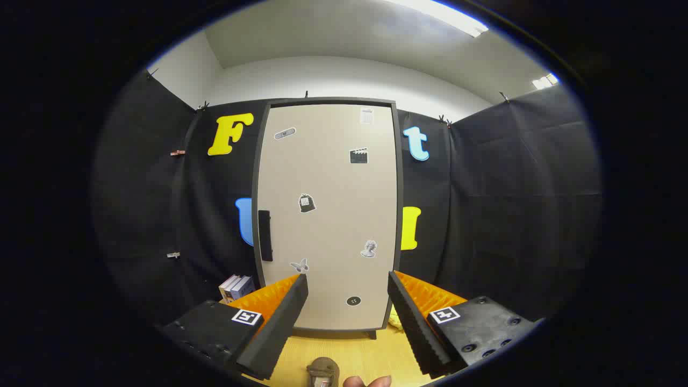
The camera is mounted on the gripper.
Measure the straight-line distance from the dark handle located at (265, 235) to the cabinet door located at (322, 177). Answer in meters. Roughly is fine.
0.22
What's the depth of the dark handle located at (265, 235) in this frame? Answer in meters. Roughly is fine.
0.40
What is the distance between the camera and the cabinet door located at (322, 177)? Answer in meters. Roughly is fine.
0.41
